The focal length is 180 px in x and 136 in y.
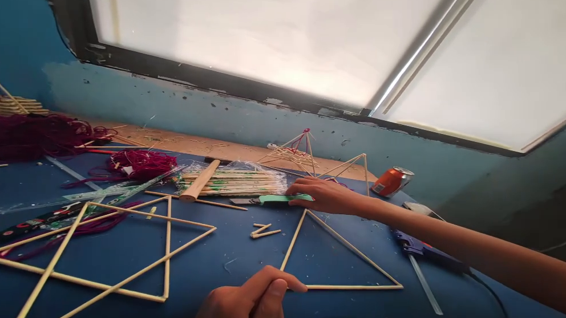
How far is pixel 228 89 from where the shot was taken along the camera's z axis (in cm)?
60.3

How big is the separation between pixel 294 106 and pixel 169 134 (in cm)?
46.3

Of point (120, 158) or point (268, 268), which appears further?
point (120, 158)

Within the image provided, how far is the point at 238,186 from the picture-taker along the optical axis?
0.38 metres

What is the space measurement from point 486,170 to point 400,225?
130.3 centimetres

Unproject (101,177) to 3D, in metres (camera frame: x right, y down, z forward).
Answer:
(-0.342, 0.048, 0.308)

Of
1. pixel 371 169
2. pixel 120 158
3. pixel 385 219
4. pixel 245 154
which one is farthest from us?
pixel 371 169

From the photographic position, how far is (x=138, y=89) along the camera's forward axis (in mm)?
551

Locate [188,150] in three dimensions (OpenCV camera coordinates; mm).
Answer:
(-285, -33, 520)

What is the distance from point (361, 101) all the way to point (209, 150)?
1.992 feet

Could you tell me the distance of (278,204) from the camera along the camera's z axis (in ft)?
1.24

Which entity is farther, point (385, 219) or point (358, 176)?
point (358, 176)

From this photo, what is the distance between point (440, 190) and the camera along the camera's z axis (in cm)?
120.8

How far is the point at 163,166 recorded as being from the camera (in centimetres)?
33.4

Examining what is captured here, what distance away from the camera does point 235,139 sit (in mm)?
730

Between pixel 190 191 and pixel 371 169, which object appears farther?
pixel 371 169

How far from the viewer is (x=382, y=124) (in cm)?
80.8

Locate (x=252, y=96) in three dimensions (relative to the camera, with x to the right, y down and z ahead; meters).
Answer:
(-0.108, -0.292, 0.636)

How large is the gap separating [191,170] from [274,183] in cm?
19.4

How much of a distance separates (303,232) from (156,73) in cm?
71.8

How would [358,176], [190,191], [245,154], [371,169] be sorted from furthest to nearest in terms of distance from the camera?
[371,169] → [358,176] → [245,154] → [190,191]

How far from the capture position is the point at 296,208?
15.17 inches

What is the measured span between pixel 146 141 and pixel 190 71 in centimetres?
32.4
